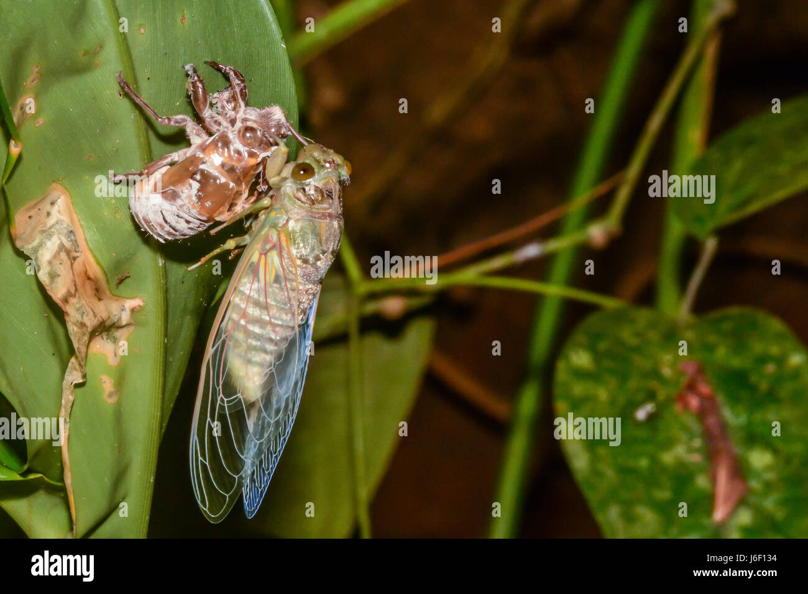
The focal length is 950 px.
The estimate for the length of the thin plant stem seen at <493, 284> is 37 millimeters.
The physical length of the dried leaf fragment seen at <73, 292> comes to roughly 33 millimeters.
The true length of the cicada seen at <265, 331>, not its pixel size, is 46 millimeters.
